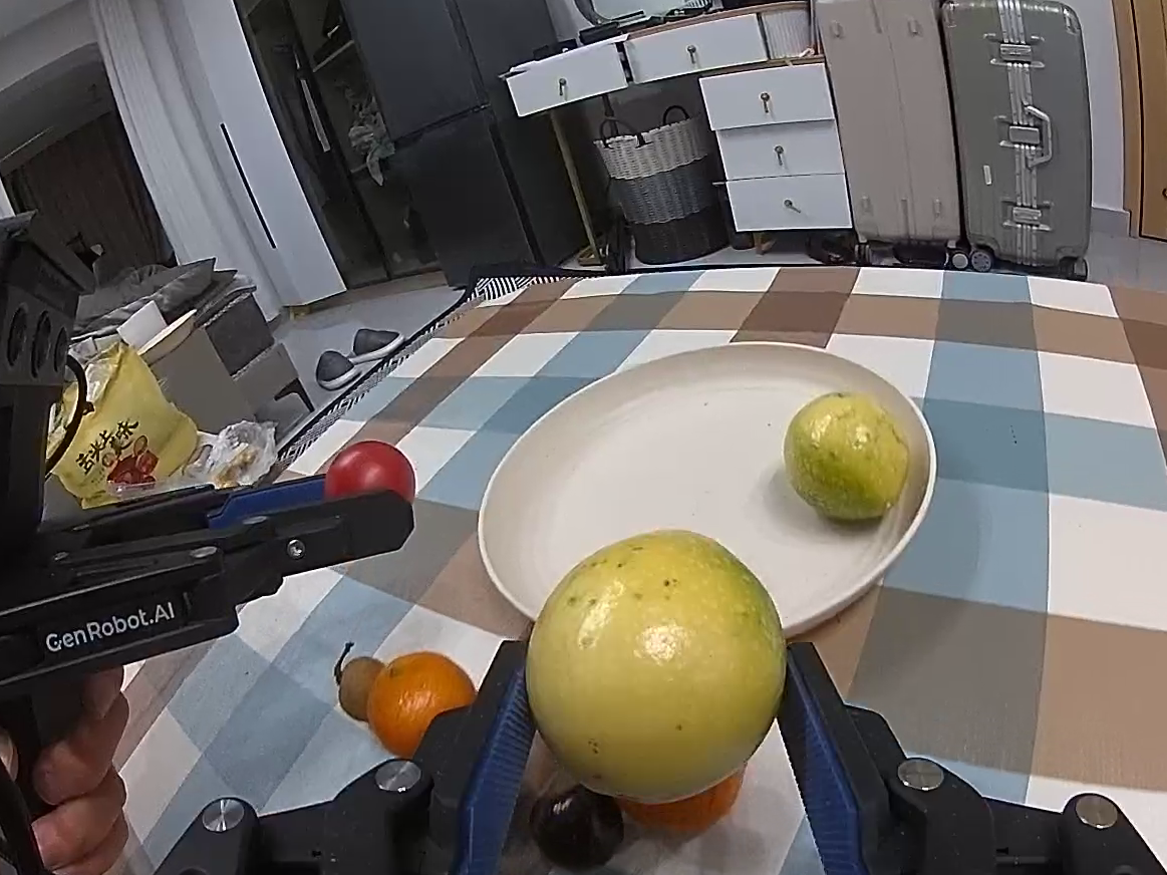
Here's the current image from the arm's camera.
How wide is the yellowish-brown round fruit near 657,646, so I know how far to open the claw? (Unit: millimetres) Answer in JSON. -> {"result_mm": 49}
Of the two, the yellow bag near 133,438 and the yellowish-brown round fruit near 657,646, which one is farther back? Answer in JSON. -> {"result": "yellow bag"}
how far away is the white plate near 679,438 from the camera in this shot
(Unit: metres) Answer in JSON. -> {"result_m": 0.382}
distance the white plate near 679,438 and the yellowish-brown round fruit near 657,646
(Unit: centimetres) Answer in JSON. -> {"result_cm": 28.8}
